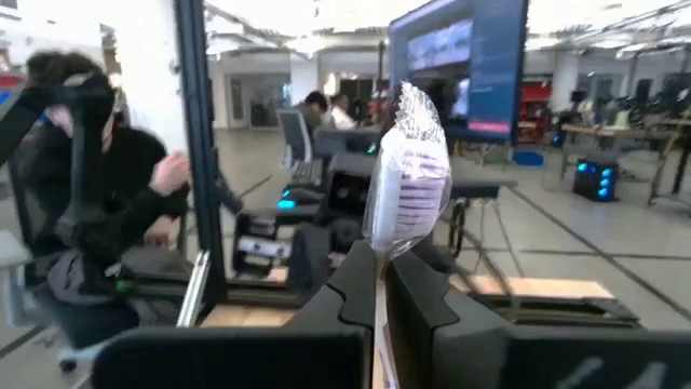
The estimated depth of point x=230, y=145 from the camera is 17 ft.
Looking at point x=654, y=307 and the wrapped toothbrush located at x=408, y=172, the one further back is point x=654, y=307.
